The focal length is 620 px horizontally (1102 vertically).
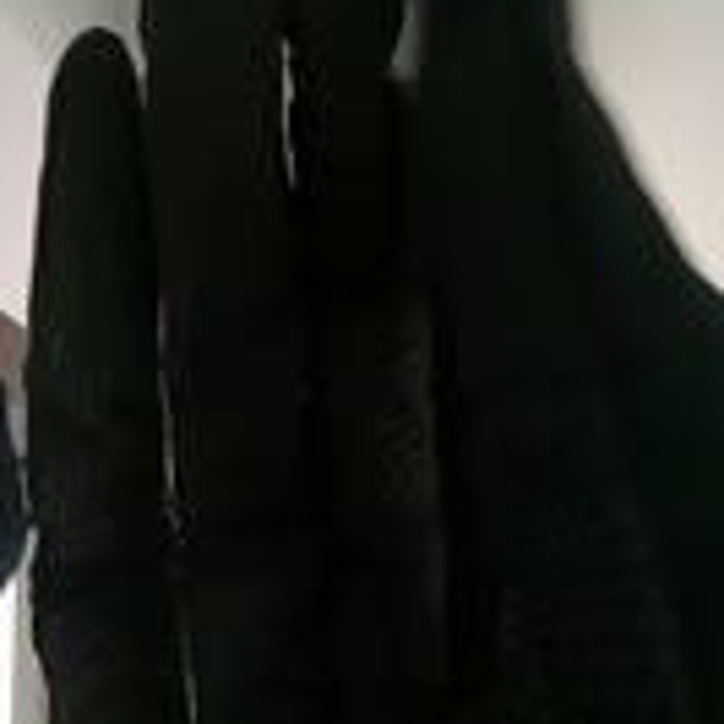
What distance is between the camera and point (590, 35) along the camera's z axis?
5.39 inches

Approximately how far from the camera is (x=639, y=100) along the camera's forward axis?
15.3 centimetres

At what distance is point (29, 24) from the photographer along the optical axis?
117 millimetres

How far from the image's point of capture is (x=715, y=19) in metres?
0.14

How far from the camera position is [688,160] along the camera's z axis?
172mm

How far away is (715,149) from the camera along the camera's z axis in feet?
0.56

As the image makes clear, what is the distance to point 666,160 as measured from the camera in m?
0.17

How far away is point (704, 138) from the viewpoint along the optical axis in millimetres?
167

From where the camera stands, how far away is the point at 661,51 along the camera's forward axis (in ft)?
0.47
